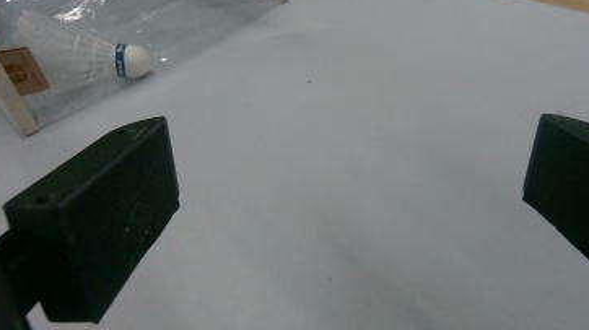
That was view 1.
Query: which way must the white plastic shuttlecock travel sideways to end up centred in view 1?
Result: Right
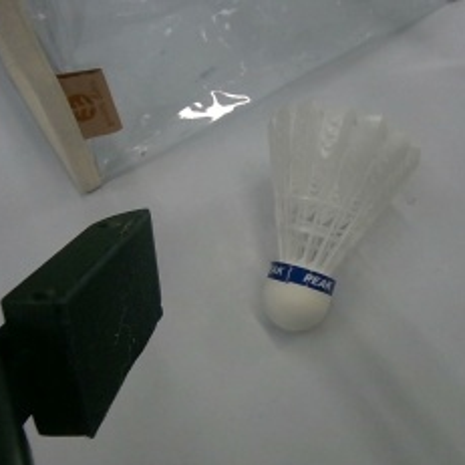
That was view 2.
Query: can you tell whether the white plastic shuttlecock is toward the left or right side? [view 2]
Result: Right
